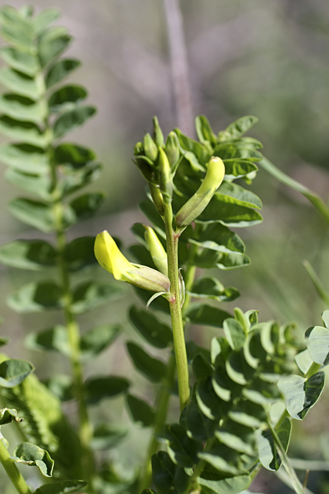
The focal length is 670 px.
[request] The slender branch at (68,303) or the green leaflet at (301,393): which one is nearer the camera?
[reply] The green leaflet
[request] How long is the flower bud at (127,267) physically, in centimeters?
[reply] About 2.3 cm
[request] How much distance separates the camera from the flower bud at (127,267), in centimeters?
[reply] About 17.6 cm
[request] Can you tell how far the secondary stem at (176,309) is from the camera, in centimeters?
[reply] About 16.8 cm
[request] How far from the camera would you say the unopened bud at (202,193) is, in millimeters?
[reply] About 177 mm
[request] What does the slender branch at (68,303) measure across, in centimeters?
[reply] About 0.3 cm
